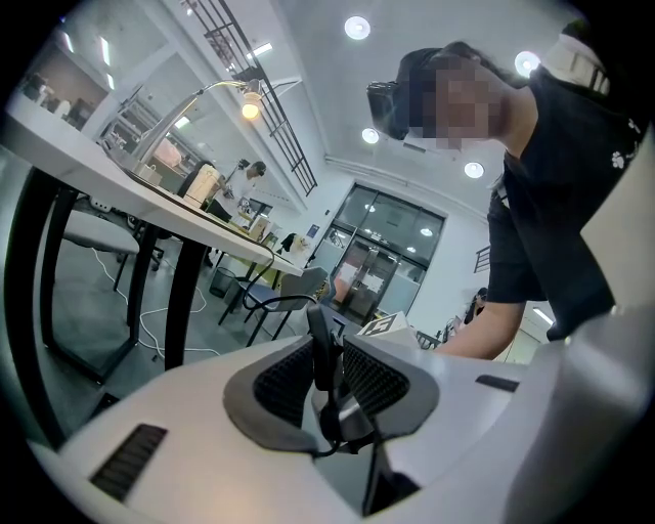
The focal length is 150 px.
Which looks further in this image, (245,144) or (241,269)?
(245,144)

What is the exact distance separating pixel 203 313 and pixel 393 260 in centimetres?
457.9

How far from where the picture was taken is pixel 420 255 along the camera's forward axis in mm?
4325

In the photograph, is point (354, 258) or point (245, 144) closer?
point (245, 144)

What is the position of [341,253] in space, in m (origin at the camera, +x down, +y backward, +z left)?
(-0.234, -4.792, -0.423)

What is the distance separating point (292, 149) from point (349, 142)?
7.070 feet

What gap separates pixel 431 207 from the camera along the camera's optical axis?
14.192 feet

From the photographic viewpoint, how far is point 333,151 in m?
4.972

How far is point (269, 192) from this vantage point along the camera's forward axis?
4755 millimetres

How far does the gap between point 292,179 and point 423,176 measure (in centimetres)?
401.7

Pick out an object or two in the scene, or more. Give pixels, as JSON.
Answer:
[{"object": "lamp", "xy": [249, 102]}, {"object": "tabletop", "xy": [113, 180]}]

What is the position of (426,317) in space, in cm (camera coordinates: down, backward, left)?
(155.6, -365.7, -268.0)

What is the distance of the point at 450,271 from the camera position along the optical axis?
374.8 cm

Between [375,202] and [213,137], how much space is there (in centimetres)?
504.2

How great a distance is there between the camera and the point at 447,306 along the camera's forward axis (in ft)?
11.695

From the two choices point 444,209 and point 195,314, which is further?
point 444,209

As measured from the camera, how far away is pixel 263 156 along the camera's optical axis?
2842mm

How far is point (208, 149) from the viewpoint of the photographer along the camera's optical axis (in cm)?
191.3
